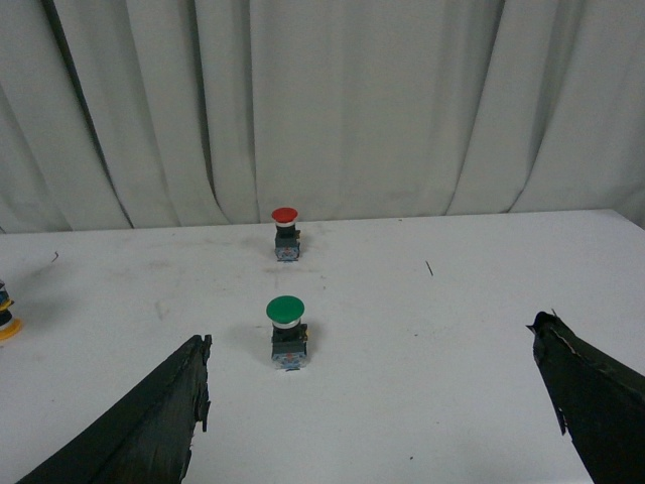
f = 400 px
The real width of the green-capped button seen at [285, 310] is roughly 3.6 centimeters.
Measured from the camera, the closer of the green-capped button seen at [285, 310] and the red-capped button seen at [285, 214] is the green-capped button.
The 3D distance between the green-capped button seen at [285, 310] and the red-capped button seen at [285, 214] comes to 21.0 centimeters.
